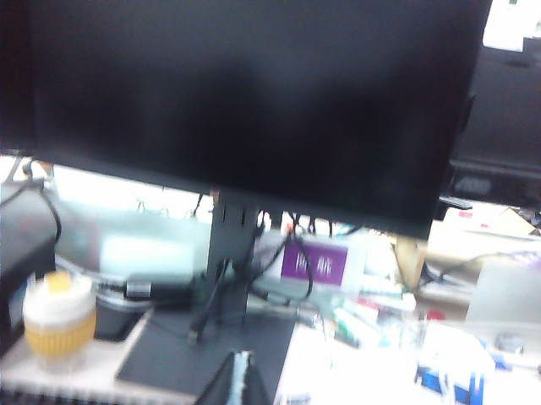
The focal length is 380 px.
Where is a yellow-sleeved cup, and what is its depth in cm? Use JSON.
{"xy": [58, 321], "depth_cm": 49.2}
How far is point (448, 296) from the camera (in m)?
0.760
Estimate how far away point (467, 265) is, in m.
0.738
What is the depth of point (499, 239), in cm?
84.2
